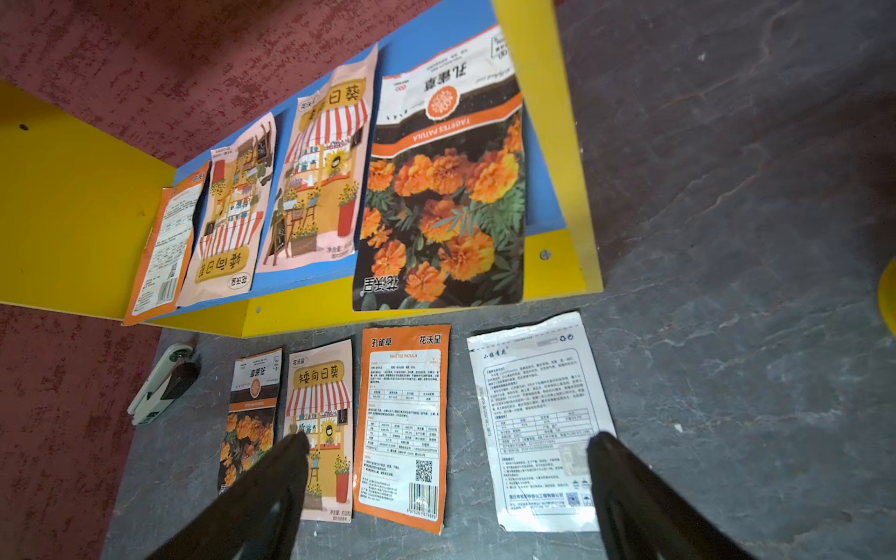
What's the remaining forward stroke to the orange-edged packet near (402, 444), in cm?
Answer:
14.4 centimetres.
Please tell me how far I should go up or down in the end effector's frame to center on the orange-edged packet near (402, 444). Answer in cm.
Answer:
Down: 19.1 centimetres.
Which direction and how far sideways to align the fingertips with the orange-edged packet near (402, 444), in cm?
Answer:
Left: 4.0 centimetres.
